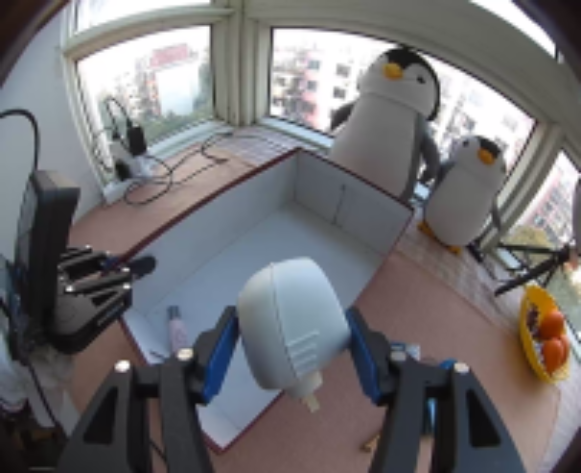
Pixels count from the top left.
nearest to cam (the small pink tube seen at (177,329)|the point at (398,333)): the small pink tube seen at (177,329)
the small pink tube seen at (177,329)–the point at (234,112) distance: 58.7 cm
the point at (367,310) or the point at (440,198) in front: the point at (367,310)
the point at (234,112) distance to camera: 53.9 cm
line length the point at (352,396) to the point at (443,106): 50.3 cm
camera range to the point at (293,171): 32.9 cm
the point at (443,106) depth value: 28.9 cm
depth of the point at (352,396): 20.4 cm
